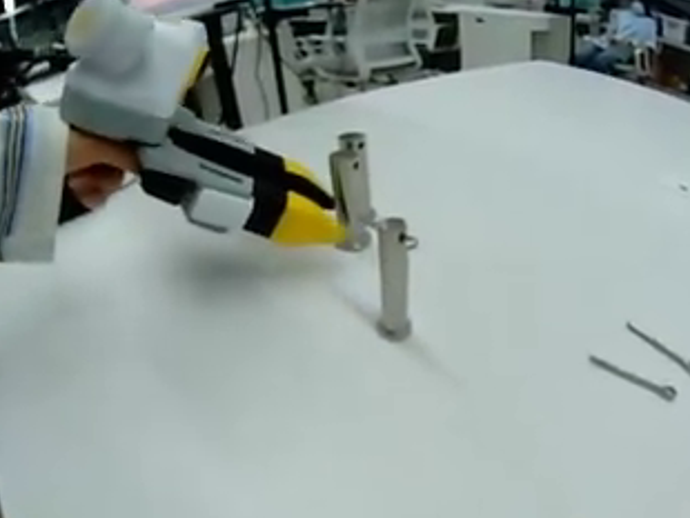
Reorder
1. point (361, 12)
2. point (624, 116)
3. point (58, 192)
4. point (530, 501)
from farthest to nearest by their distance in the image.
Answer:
point (361, 12), point (624, 116), point (58, 192), point (530, 501)

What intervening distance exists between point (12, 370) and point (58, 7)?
5825 mm

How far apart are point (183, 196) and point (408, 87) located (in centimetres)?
57.5

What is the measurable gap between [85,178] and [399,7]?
96.27 inches

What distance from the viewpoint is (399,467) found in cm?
17.5

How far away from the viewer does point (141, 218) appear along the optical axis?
397 mm

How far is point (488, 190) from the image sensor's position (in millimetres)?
386

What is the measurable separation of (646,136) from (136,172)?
2.006 feet

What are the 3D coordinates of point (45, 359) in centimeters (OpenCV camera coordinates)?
(-18.4, 5.7, 24.4)

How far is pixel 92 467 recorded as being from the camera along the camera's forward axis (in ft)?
0.58

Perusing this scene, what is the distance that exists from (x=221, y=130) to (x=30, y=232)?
0.14 meters

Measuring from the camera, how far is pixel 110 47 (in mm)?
188

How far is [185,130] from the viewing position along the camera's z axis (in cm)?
27.4

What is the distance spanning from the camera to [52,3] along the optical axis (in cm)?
410.9

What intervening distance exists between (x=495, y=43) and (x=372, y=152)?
3.12m

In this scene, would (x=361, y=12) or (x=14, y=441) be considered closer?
(x=14, y=441)

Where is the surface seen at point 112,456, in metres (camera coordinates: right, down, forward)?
(-0.106, 0.089, 0.183)

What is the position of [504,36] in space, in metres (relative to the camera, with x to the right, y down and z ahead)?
(1.176, -1.621, 3.013)

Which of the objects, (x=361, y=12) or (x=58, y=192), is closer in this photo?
(x=58, y=192)

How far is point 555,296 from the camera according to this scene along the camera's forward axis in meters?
0.26

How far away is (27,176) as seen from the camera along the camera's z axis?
210 millimetres

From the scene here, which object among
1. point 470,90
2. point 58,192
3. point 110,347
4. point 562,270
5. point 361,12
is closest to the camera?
point 58,192

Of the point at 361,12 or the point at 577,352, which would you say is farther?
the point at 361,12
